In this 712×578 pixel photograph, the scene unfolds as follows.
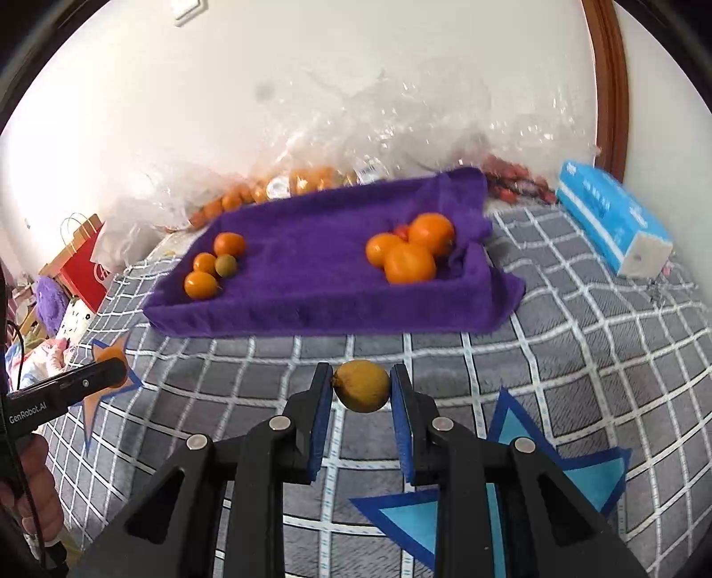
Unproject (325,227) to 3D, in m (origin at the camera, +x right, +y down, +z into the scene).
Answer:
(-0.044, -0.093, 0.329)

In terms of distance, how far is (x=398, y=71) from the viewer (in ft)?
1.13

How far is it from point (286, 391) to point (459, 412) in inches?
4.53

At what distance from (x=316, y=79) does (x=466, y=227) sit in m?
0.32

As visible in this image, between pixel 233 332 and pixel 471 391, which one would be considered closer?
pixel 471 391

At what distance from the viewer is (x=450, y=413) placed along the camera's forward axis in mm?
148

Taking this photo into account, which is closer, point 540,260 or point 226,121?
point 540,260

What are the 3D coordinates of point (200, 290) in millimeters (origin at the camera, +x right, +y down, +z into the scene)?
(-173, -14, 259)

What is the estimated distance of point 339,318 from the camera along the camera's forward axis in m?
0.20

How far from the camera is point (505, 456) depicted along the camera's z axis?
0.06 m

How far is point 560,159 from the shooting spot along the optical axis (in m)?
0.31

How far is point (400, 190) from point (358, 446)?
293 mm

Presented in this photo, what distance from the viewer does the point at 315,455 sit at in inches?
2.84

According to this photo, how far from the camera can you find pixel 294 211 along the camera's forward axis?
35.2 cm

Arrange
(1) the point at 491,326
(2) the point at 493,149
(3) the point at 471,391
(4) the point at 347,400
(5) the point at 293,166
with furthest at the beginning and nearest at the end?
(5) the point at 293,166 → (2) the point at 493,149 → (1) the point at 491,326 → (3) the point at 471,391 → (4) the point at 347,400

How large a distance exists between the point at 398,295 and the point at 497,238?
145mm

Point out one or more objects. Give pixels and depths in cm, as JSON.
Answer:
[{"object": "yellowish lemon", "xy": [361, 386], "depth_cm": 10.9}, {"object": "small red fruit", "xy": [402, 230], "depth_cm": 25.7}]

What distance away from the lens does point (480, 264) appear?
185mm
